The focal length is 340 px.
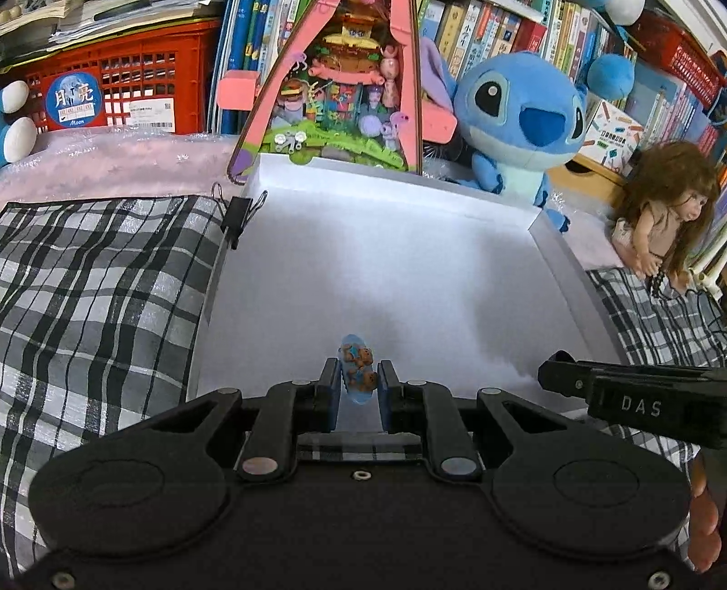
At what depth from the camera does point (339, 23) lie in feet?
0.705

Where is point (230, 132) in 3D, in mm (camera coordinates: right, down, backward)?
(-153, -179, -346)

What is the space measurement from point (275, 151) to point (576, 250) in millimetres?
362

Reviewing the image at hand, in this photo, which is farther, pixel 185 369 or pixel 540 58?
pixel 540 58

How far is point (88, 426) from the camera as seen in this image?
0.417ft

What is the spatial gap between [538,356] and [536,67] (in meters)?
0.266

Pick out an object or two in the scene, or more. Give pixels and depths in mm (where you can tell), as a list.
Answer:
- fuzzy blue plush toy [522, 114]: 255 mm
- pink triangular toy house [345, 86]: 255 mm
- long-haired doll [659, 213]
- shallow white cardboard tray [577, 291]: 276 mm
- small oval charm [359, 376]: 149 mm
- black metal binder clip [238, 213]: 212 mm

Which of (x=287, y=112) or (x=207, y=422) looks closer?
(x=207, y=422)

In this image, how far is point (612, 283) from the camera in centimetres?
31.3

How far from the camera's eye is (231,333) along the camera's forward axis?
18.6 cm

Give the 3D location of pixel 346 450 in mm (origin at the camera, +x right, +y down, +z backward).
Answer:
(-7, 81, -151)

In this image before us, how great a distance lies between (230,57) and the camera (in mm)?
288

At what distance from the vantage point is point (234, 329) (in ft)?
0.618

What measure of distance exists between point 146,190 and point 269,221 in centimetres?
12.6

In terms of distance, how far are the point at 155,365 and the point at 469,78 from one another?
35.1cm

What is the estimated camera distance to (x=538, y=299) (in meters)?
0.277

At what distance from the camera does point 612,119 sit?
351mm

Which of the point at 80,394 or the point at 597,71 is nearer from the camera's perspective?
the point at 80,394
